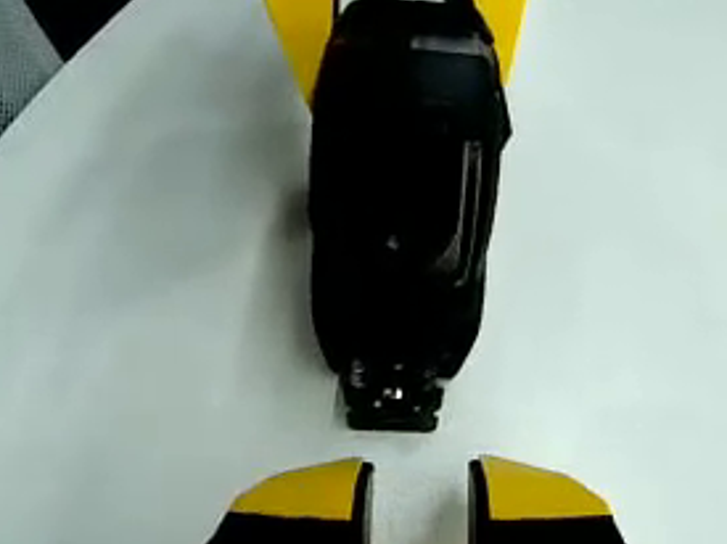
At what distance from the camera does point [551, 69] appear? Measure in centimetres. 27
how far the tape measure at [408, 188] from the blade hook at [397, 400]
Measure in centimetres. 6
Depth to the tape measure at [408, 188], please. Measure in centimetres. 13
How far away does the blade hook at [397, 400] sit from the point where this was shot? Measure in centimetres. 15
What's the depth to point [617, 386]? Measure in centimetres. 16
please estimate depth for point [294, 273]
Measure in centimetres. 19
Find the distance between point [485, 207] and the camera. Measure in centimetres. 13
